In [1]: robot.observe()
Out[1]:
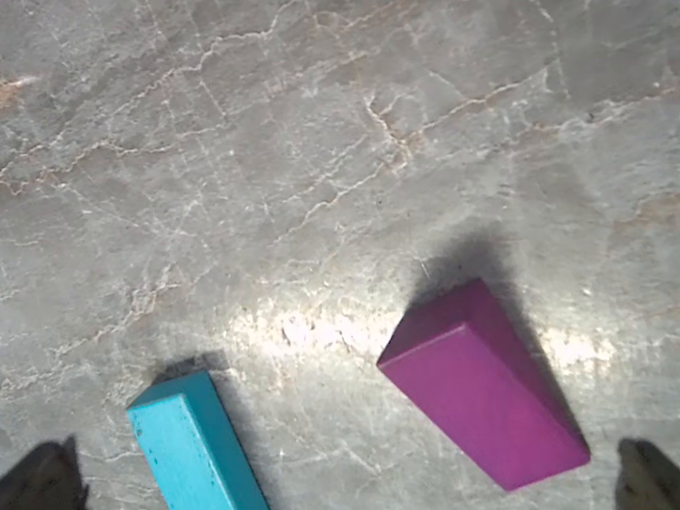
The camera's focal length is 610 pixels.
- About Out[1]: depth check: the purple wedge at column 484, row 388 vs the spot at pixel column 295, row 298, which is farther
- The spot at pixel column 295, row 298
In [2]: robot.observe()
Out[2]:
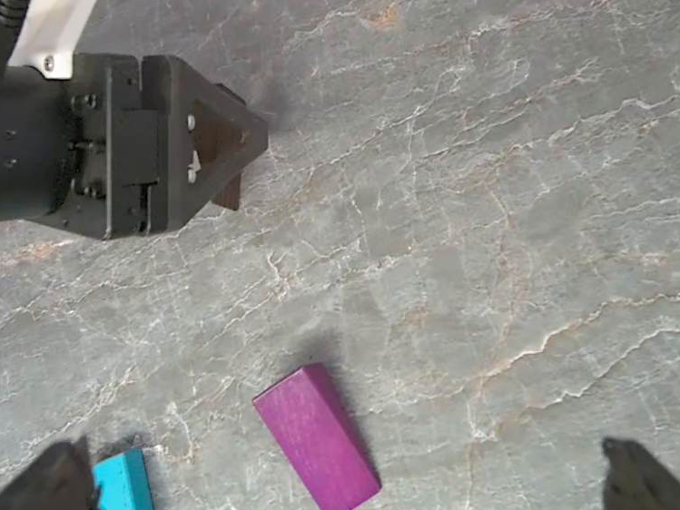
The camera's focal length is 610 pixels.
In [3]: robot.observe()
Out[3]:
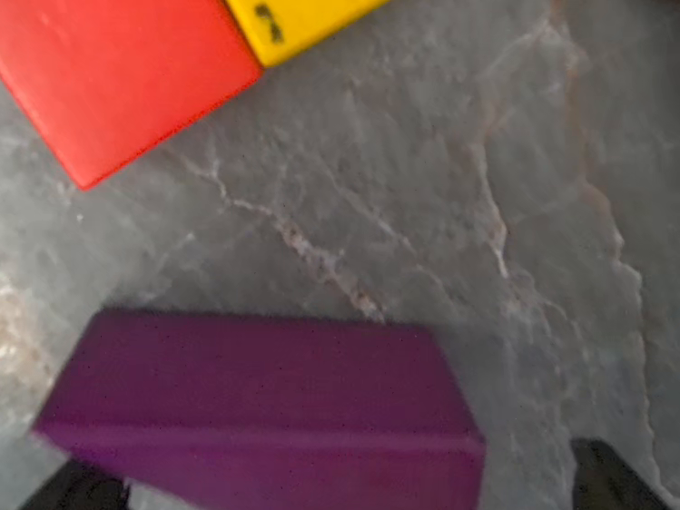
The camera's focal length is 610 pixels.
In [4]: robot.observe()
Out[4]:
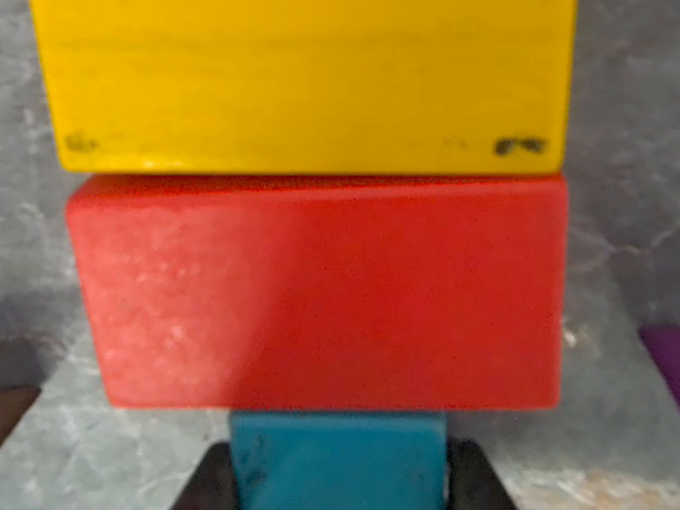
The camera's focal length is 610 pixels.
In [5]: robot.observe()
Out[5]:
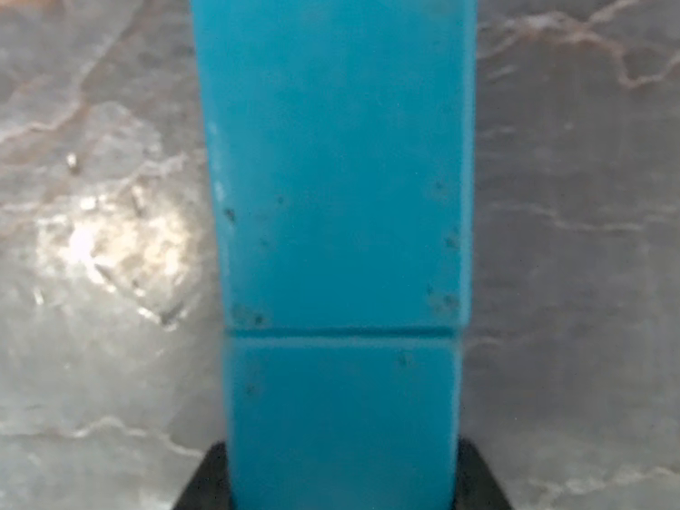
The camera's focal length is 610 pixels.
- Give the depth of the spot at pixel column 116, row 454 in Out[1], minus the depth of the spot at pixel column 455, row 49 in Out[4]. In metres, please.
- 0.198 meters
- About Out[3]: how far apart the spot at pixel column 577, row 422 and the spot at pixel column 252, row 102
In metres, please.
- 0.086 meters
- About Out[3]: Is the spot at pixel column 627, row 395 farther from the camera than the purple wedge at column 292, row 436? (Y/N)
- Y
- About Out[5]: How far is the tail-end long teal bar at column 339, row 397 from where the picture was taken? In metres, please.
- 0.081 meters
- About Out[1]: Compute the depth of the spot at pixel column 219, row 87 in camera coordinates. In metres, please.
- 0.190 meters
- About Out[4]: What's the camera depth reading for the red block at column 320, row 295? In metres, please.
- 0.077 meters
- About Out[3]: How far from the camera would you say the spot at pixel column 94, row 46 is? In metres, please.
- 0.077 meters
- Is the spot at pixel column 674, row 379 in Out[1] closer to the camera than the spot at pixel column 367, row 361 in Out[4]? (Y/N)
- N
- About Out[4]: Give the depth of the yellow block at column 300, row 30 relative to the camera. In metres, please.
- 0.065 meters
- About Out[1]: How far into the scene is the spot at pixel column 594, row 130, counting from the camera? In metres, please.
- 0.157 meters
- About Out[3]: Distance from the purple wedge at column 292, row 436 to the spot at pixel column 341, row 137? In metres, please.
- 0.043 meters
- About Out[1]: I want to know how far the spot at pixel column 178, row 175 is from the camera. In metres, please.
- 0.207 meters
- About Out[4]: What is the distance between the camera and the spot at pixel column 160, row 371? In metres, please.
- 0.085 meters
